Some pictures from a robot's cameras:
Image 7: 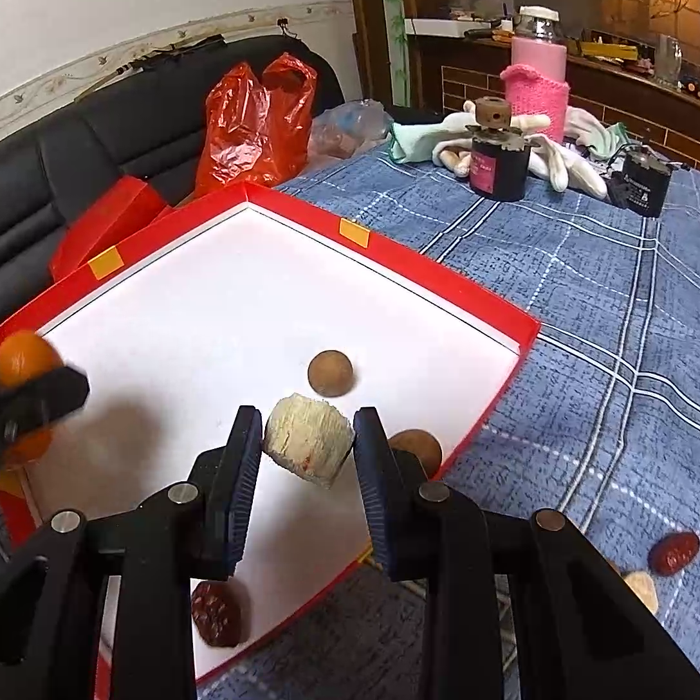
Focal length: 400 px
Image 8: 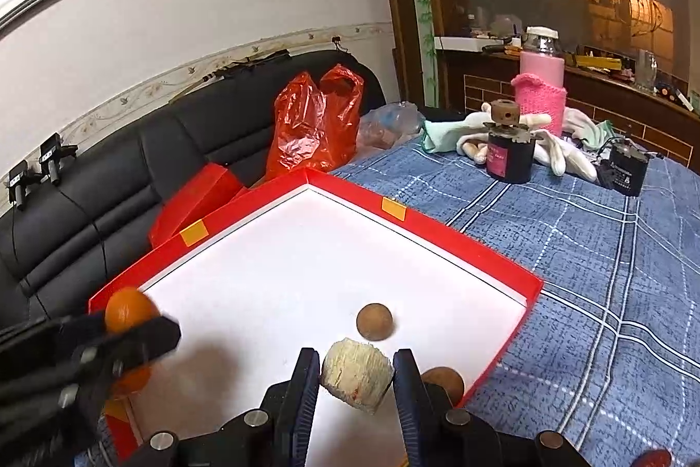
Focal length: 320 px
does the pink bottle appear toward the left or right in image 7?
right

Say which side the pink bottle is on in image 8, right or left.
right

